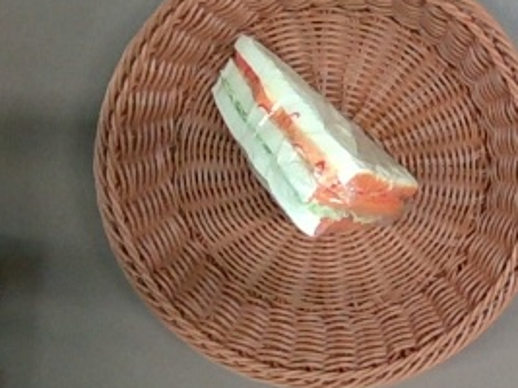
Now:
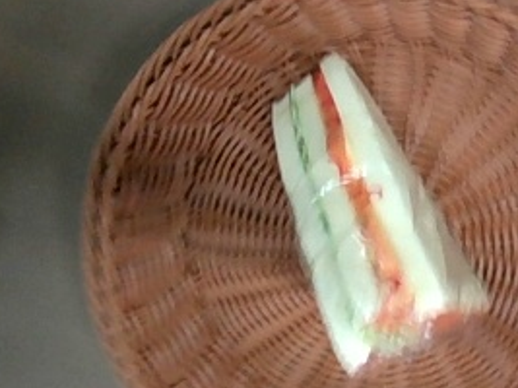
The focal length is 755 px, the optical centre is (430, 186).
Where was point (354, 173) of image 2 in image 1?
[275, 107]
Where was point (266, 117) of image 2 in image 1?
[210, 100]
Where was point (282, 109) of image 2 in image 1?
[218, 88]
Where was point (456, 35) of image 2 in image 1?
out of view
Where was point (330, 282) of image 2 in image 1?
[280, 184]
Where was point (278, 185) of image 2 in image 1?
[234, 147]
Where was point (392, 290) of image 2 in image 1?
[321, 170]
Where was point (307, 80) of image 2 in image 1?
[229, 61]
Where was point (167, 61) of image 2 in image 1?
[124, 76]
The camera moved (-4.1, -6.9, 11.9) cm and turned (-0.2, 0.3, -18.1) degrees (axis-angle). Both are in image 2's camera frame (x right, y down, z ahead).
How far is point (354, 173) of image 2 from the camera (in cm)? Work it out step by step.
Same point in image 1: (275, 107)
Lens distortion: small
Without the rotation = (275, 107) rotated by (0.2, -0.3, 18.1) degrees = (304, 59)
Parallax in y = 59 − 173 = -114 px
Pixels from centre = 59 − 186 = -127 px
Depth = (focal length × move down − pixels from centre × move ahead) ÷ parallax = (755 × (-6.9) − (-127) × 11.9) ÷ (-114) = (-5209.5 − (-1511.3)) ÷ (-114) = -3698.2 ÷ (-114) = 32.4 cm
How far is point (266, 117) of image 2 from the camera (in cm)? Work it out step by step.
Same point in image 1: (210, 100)
Lens distortion: small
Without the rotation = (210, 100) rotated by (0.2, -0.3, 18.1) degrees = (244, 32)
Parallax in y = 32 − 117 = -85 px
Pixels from centre = 32 − 186 = -154 px
Depth = (focal length × move down − pixels from centre × move ahead) ÷ parallax = (755 × (-6.9) − (-154) × 11.9) ÷ (-85) = (-5209.5 − (-1832.6)) ÷ (-85) = -3376.9 ÷ (-85) = 39.7 cm
